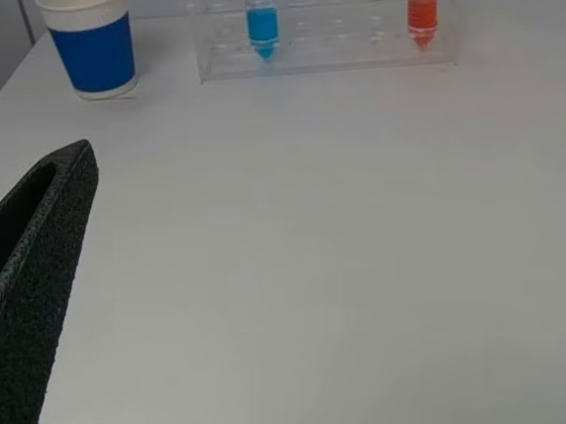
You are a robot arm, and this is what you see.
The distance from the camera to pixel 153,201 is 46.3 centimetres.
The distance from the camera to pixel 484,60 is 59.5 centimetres.
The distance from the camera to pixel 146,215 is 45.1 centimetres.
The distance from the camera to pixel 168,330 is 36.5 centimetres.
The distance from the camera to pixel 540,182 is 43.8 centimetres.
